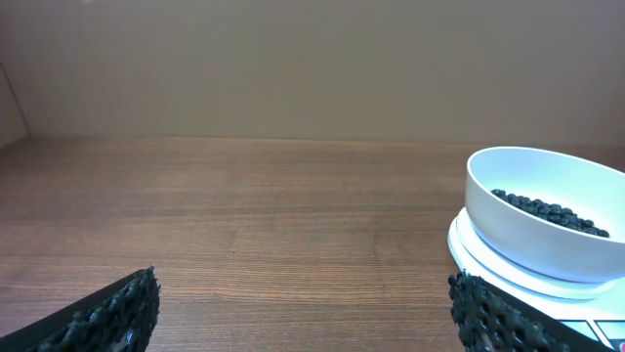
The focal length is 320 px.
In this image, how far are the gripper's fingertips from the white scale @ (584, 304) (centimetres)? Number only. 30.1
Ignoring left-right and up-down, how far ahead of the fingers along the gripper's axis is the white bowl @ (571, 255) (centimetres)? Number only. 11.9
What is the lateral distance, with direction, from the gripper tips to the white bowl @ (571, 255) (centimetres)? right: 19.8
